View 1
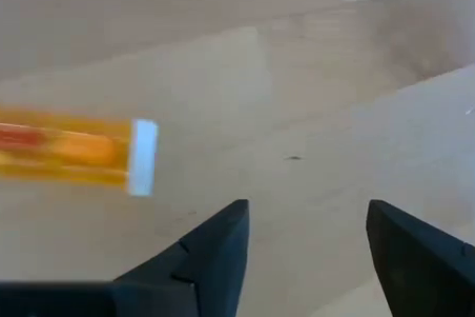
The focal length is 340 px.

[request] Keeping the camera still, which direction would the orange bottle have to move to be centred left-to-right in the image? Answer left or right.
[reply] right
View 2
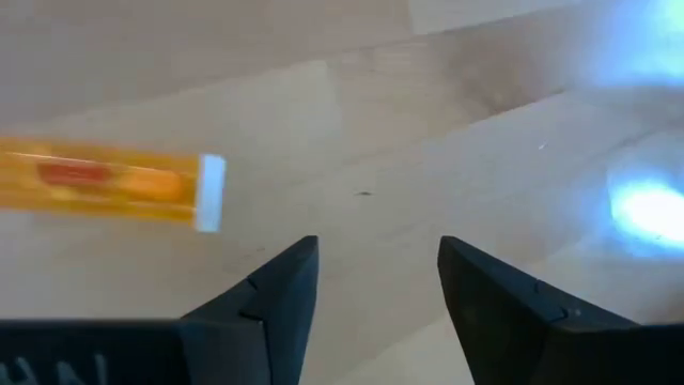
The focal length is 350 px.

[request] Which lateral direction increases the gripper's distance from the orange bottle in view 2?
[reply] right
